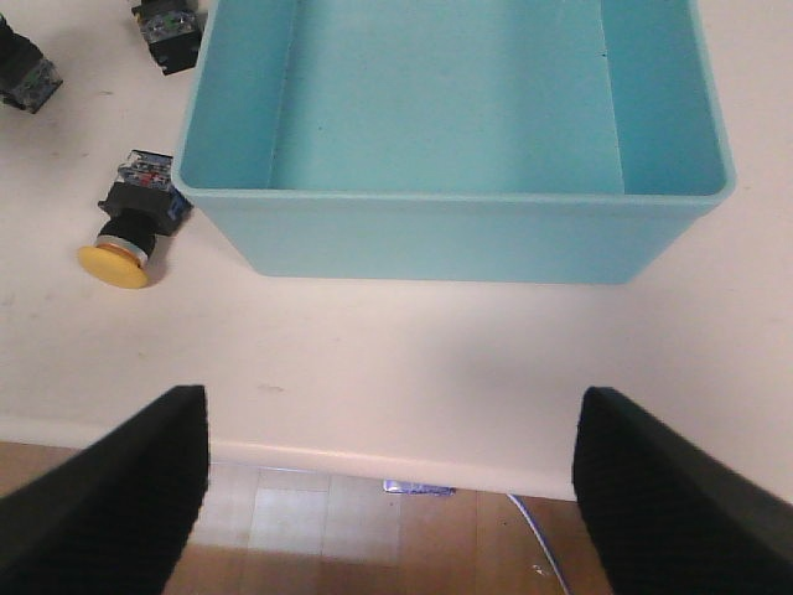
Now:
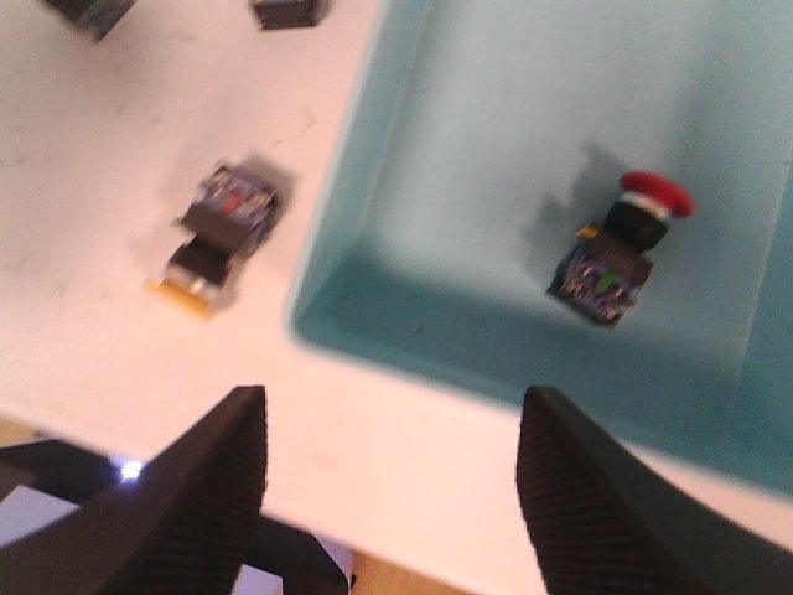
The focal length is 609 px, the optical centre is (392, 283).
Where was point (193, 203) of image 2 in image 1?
[114, 184]
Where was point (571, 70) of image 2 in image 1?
[418, 41]
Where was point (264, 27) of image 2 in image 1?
[166, 72]
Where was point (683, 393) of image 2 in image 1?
hidden
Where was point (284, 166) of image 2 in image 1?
hidden
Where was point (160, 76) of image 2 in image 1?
[86, 123]
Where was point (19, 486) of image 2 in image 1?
out of view
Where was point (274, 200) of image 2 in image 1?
hidden
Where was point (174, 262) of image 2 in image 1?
[104, 233]
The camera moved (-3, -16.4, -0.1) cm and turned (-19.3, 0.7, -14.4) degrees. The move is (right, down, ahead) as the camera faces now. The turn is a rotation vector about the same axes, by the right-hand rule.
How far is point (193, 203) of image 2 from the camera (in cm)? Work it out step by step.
In image 1: (114, 184)
Lens distortion: small
Corrected for the turn = (114, 184) rotated by (19.3, -0.7, 14.4) degrees = (130, -130)
Parallax in y = -130 − 203 = -333 px
Pixels from centre = -130 − 283 = -413 px
Depth = (focal length × move down − pixels from centre × move ahead) ÷ parallax = (609 × (-16.4) − (-413) × (-0.1)) ÷ (-333) = (-9987.6 − 41.3) ÷ (-333) = -10028.9 ÷ (-333) = 30.1 cm
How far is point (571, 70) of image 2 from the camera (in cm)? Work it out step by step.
In image 1: (418, 41)
Lens distortion: small
Corrected for the turn = (418, 41) rotated by (19.3, -0.7, 14.4) degrees = (518, -225)
Parallax in y = -225 − 70 = -295 px
Pixels from centre = -225 − 283 = -508 px
Depth = (focal length × move down − pixels from centre × move ahead) ÷ parallax = (609 × (-16.4) − (-508) × (-0.1)) ÷ (-295) = (-9987.6 − 50.8) ÷ (-295) = -10038.4 ÷ (-295) = 34.0 cm
